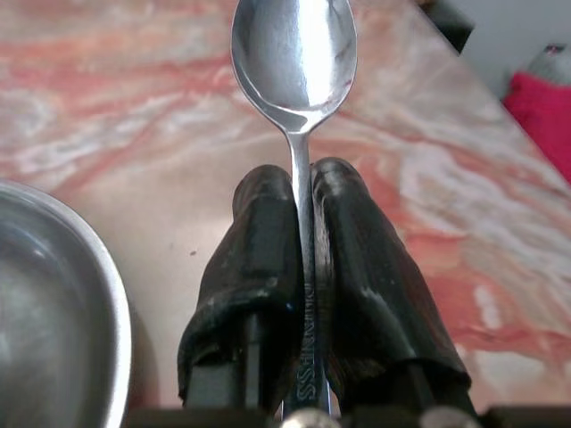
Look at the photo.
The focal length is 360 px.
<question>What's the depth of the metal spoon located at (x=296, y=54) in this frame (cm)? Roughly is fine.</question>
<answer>It's 12cm away.</answer>
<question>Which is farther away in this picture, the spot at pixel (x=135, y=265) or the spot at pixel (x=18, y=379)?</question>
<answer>The spot at pixel (x=135, y=265).</answer>
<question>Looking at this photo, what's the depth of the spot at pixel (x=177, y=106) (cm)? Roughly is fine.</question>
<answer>Roughly 28cm.</answer>
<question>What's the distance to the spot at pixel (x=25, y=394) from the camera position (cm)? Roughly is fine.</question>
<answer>I'd estimate 13cm.</answer>
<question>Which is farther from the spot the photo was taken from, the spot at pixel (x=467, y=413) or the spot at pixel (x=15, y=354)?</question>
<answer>My answer is the spot at pixel (x=15, y=354).</answer>
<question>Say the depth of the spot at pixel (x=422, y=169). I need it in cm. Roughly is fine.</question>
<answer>The camera is 27cm from the spot at pixel (x=422, y=169).</answer>
